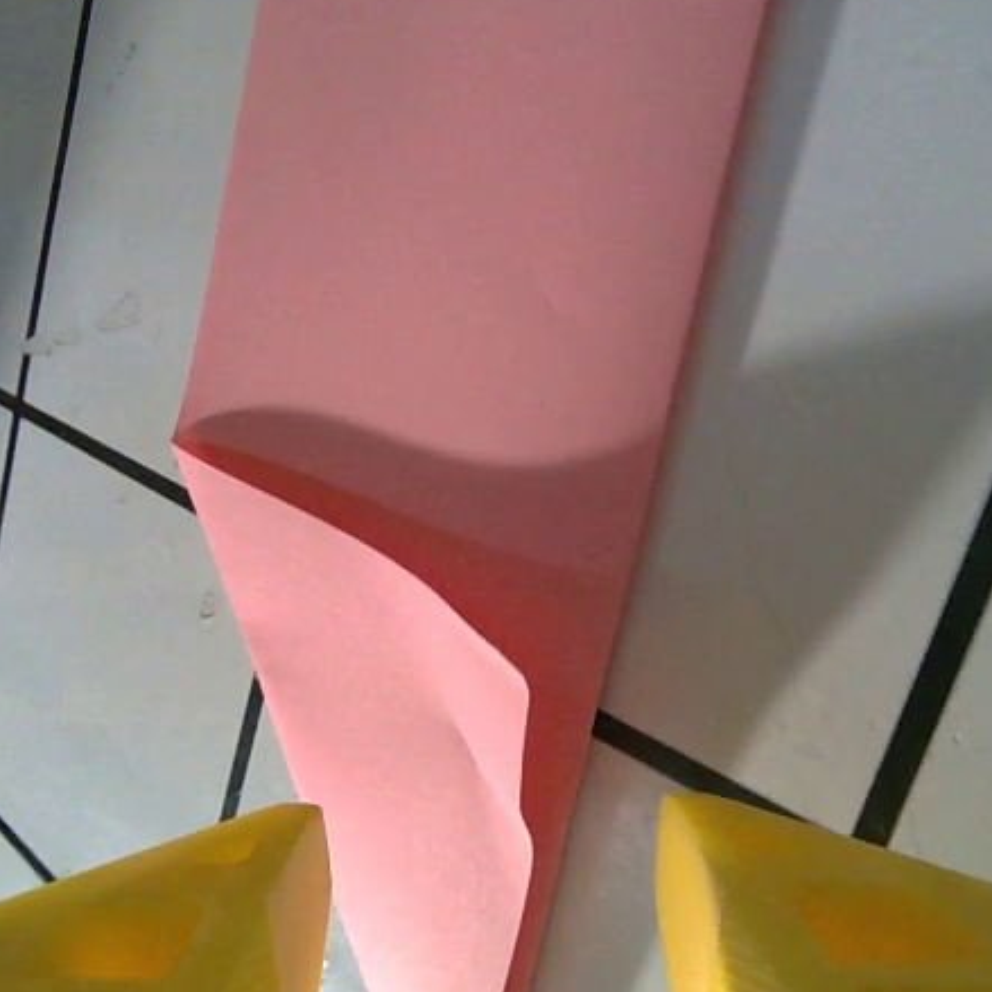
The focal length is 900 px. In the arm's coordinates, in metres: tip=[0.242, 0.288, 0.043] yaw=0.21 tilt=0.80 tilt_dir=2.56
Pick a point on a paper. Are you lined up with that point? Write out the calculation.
Paper: pixel (480, 157)
Going straight down, the gripper lands at: (629, 786)
Offset right in the picture ~ -0.018 m
Offset up in the picture ~ 0.091 m
Picture right, in the arm's axes = (cos(yaw), sin(yaw)) = (cos(0.21), sin(0.21)) = (0.978, 0.208)
Picture up, in the arm's axes = (-sin(yaw), cos(yaw)) = (-0.208, 0.978)
Move = offset right * picture right + offset up * picture up = -0.018 * (0.978, 0.208) + 0.091 * (-0.208, 0.978) = (-0.037, 0.085) m
New position = tip + move = (0.242, 0.288) + (-0.037, 0.085) = (0.205, 0.373) m
Length of the move = sqrt((-0.037)**2 + 0.085**2) = 0.093 m
Lined up (within 0.02 m)? 0.093 >= 0.02, so no
